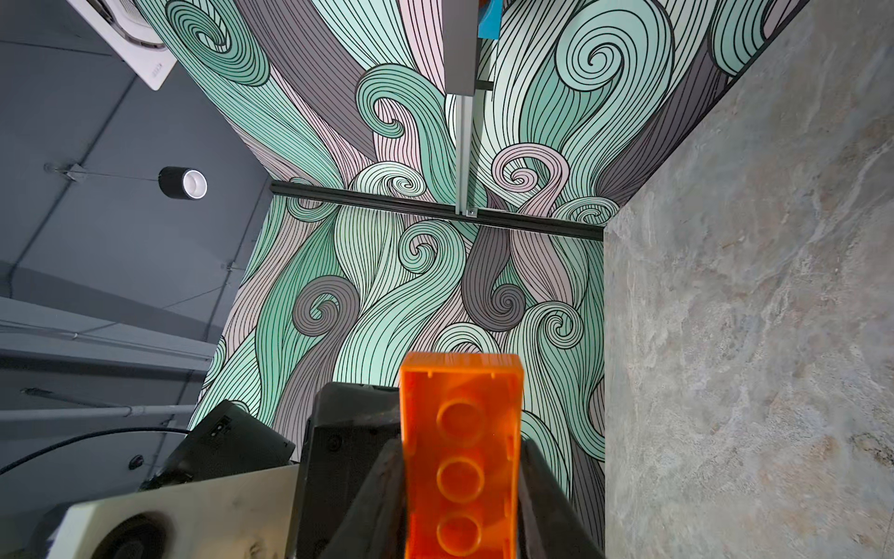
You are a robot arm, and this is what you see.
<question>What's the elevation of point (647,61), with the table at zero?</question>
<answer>about 0.092 metres</answer>
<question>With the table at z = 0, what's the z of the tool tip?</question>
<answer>about 0.307 metres</answer>
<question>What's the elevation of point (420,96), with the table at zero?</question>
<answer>about 0.436 metres</answer>
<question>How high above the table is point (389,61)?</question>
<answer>about 0.479 metres</answer>
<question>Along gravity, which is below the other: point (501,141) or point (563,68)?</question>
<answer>point (563,68)</answer>
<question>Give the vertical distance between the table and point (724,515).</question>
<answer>about 0.000 metres</answer>
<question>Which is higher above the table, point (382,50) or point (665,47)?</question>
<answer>point (382,50)</answer>
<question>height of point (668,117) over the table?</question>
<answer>about 0.018 metres</answer>
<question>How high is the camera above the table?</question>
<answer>about 0.306 metres</answer>
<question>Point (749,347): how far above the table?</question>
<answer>about 0.000 metres</answer>
